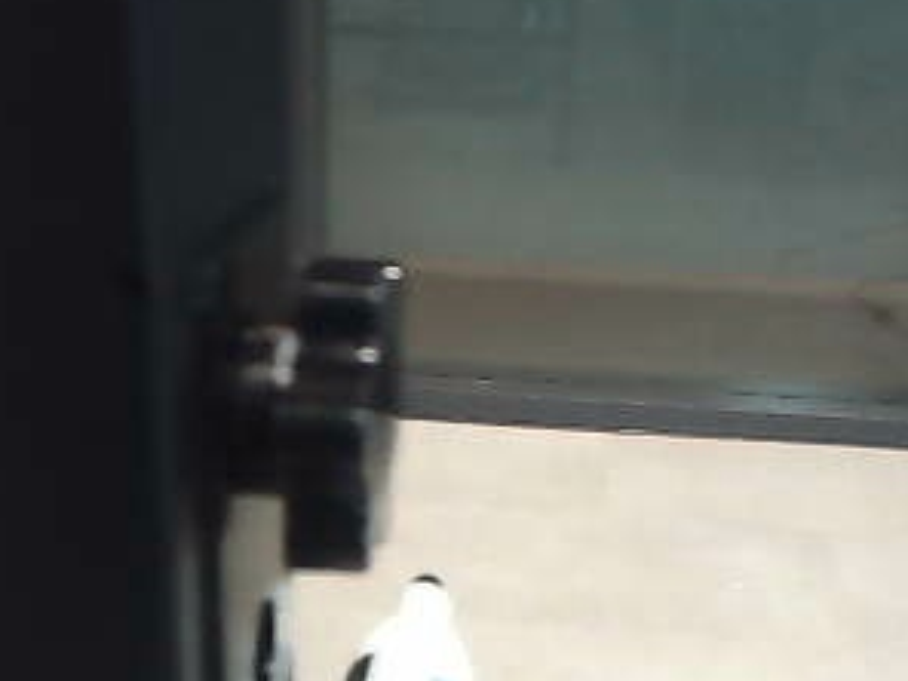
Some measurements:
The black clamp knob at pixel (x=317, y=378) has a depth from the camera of 9 cm.
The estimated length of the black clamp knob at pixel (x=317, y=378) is 2 cm.
